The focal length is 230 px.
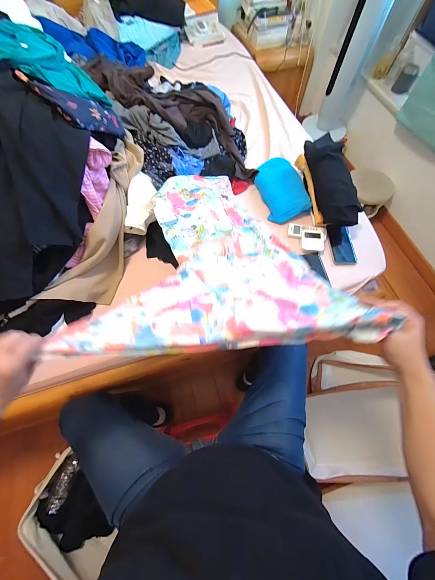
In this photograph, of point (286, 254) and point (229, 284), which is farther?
point (286, 254)

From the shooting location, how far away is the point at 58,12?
1.037m

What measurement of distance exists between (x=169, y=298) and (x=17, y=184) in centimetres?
43.6

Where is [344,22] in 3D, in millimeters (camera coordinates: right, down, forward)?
(715, -1503, 1279)

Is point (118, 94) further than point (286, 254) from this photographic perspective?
Yes

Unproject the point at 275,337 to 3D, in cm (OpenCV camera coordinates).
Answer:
(10.9, 8.9, 42.8)

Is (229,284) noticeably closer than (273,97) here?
Yes

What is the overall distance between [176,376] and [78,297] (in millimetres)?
635

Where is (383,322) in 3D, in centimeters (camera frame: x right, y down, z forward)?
(27.5, 5.4, 37.8)

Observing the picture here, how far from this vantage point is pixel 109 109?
68.7 centimetres

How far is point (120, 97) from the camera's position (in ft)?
2.600

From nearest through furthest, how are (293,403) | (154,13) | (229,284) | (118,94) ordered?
(229,284) → (293,403) → (118,94) → (154,13)

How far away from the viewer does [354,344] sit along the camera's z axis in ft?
3.347

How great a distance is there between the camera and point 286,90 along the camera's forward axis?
151.9 centimetres

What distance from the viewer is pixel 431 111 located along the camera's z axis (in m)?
1.027

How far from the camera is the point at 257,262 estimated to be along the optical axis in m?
0.576

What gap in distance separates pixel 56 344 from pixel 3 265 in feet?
1.090

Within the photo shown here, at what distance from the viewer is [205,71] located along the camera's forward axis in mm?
1267

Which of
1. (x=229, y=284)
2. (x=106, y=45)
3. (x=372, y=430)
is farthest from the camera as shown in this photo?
(x=106, y=45)

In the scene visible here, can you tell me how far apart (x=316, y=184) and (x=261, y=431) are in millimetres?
767

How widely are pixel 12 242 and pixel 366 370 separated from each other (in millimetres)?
1285

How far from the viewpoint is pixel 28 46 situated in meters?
0.545

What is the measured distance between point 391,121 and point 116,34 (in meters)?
1.490
